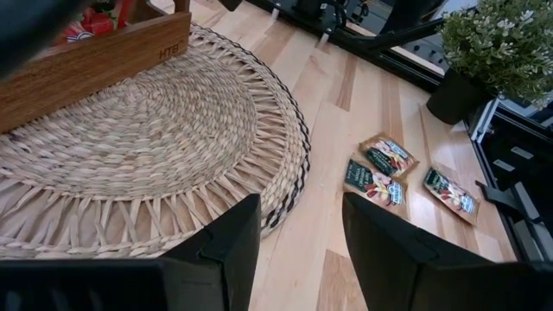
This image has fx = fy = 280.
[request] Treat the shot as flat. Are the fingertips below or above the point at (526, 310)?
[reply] above
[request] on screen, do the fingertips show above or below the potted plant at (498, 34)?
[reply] below
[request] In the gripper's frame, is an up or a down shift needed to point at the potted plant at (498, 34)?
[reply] up
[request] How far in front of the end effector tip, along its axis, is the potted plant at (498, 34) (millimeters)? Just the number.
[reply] 305
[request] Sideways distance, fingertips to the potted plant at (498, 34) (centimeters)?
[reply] right by 28.0
